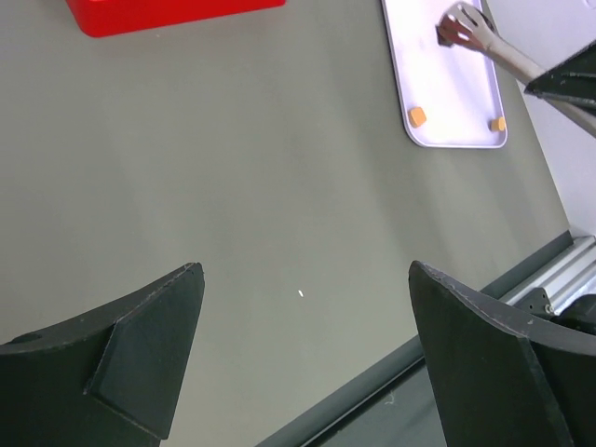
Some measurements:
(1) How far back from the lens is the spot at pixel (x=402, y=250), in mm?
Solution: Approximately 484 millimetres
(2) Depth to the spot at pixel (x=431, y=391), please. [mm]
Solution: Approximately 468 millimetres
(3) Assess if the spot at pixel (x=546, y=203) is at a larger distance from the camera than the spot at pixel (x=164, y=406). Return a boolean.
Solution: True
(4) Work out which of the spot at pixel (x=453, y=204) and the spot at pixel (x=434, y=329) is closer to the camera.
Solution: The spot at pixel (x=434, y=329)
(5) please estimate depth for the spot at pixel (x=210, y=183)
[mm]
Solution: Approximately 383 millimetres
